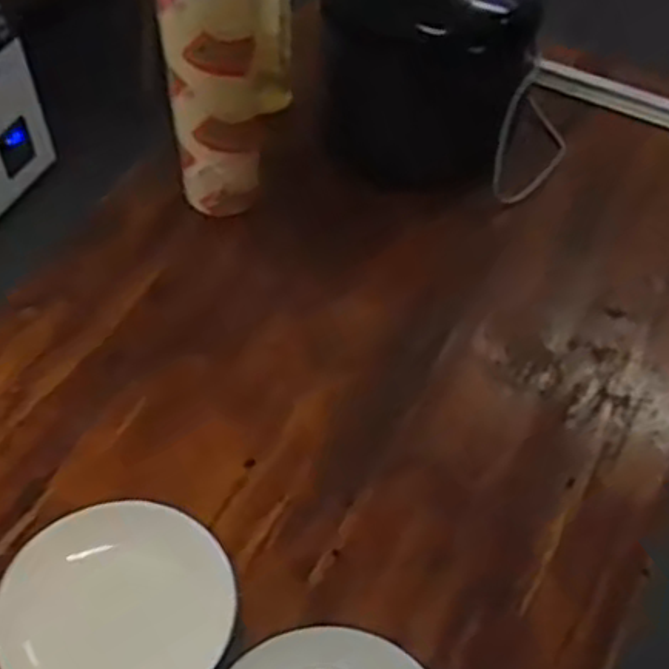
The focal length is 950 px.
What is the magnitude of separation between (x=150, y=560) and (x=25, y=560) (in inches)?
4.08

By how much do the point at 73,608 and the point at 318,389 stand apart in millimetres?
368

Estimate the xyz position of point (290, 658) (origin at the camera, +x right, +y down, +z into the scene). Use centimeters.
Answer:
(-3.4, 24.8, 70.9)

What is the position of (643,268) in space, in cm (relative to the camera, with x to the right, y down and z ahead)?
(38.1, -8.1, 116.1)

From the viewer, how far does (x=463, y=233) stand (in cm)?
117.4

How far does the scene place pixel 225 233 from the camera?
1108mm

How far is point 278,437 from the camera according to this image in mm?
998

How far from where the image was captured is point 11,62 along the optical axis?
198.4cm

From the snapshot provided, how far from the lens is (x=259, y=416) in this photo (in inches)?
40.66

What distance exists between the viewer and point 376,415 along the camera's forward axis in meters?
1.03

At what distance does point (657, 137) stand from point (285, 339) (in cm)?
61.6

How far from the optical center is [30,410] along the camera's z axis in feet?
3.28

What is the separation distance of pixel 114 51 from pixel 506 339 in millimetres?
1690

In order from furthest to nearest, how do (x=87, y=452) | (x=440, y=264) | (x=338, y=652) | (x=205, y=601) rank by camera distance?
(x=440, y=264), (x=87, y=452), (x=205, y=601), (x=338, y=652)

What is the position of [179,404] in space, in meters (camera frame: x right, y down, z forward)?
(-0.167, 0.076, 1.025)

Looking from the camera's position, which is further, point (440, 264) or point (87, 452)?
point (440, 264)

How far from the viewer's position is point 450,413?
1.01 m

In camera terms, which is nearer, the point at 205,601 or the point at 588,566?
the point at 205,601

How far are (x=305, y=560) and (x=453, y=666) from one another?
0.583ft

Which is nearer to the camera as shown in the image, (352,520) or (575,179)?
(352,520)

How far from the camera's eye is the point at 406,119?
114.0 centimetres

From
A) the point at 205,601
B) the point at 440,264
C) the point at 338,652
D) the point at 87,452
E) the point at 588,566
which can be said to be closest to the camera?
the point at 338,652

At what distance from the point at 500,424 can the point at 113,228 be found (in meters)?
0.55
